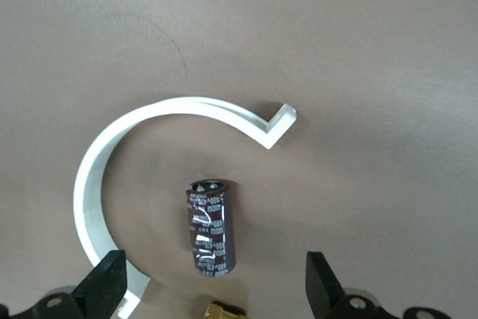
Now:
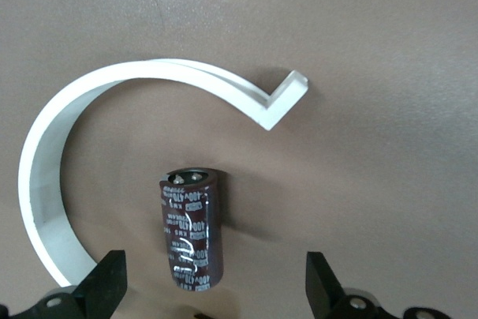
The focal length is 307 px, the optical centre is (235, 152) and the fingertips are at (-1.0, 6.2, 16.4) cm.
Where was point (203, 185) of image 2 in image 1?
[220, 192]
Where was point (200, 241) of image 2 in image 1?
[219, 235]
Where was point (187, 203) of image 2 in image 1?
[209, 205]
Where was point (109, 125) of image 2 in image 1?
[143, 148]
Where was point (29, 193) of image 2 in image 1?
[83, 202]
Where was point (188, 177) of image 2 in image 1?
[208, 186]
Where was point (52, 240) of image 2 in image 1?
[97, 239]
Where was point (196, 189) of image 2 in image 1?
[215, 194]
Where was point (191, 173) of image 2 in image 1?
[209, 183]
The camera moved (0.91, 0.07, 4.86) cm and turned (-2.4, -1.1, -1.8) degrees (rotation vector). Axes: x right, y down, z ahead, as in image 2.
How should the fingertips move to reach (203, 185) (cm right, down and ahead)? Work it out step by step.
Same point in image 1: (220, 192)
Lens distortion: small
Without the rotation = (220, 192) rotated by (2.4, 1.1, 1.8) degrees = (225, 179)
Disparity in x = 225 - 203 = 22 px
Pixels from centre = 225 - 235 = -10 px
Depth = (focal length * move right - pixels from centre * move ahead) / disparity = (307 * 0.91 - (-10) * 4.86) / 22 = (279.37 - (-48.6)) / 22 = 327.97 / 22 = 14.9 cm
Right of the camera = (x - centre x) * depth / focal length = (203 - 235) * 14.9 / 307 = -1.6 cm
Down from the camera = (y - centre y) * depth / focal length = (185 - 152) * 14.9 / 307 = 1.6 cm
Offset = (right, down, depth) - fingertips = (-1.6, 1.6, 14.9) - (-1.0, 6.2, 16.4) = (-0.6, -4.6, -1.5) cm
Between the fingers? no
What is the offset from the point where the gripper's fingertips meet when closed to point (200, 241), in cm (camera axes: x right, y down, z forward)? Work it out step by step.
Same point in image 1: (219, 235)
Lens distortion: small
Without the rotation = (219, 235) rotated by (2.4, 1.1, 1.8) degrees = (223, 221)
Disparity in x = 223 - 200 = 23 px
Pixels from centre = 223 - 235 = -12 px
Depth = (focal length * move right - pixels from centre * move ahead) / disparity = (307 * 0.91 - (-12) * 4.86) / 23 = (279.37 - (-58.32)) / 23 = 337.69 / 23 = 14.7 cm
Right of the camera = (x - centre x) * depth / focal length = (200 - 235) * 14.7 / 307 = -1.7 cm
Down from the camera = (y - centre y) * depth / focal length = (241 - 152) * 14.7 / 307 = 4.3 cm
Offset = (right, down, depth) - fingertips = (-1.7, 4.3, 14.7) - (-1.0, 6.2, 16.4) = (-0.7, -1.9, -1.7) cm
Between the fingers? no
